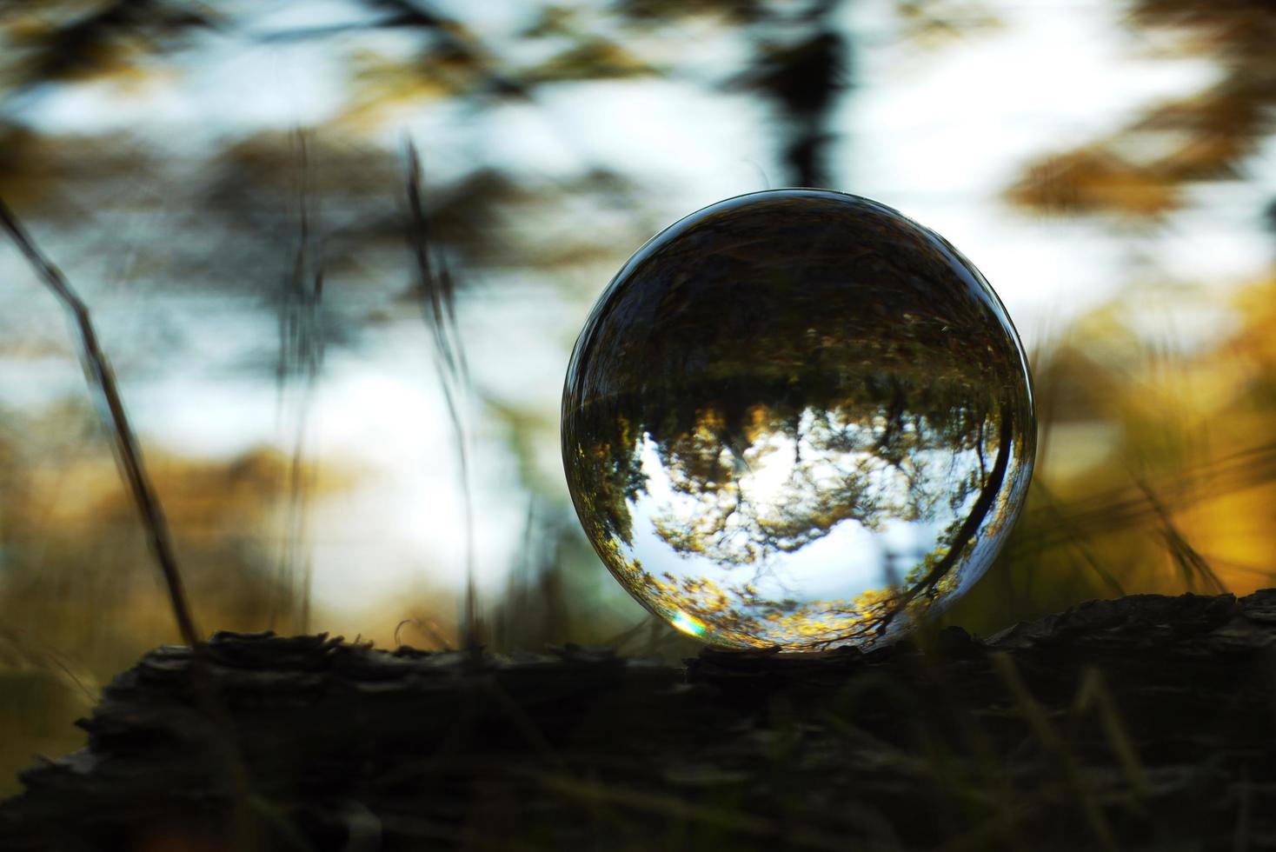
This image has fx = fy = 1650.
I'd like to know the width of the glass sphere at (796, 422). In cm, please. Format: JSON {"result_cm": 8.0}
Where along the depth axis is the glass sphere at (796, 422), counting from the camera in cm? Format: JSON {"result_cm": 27.4}
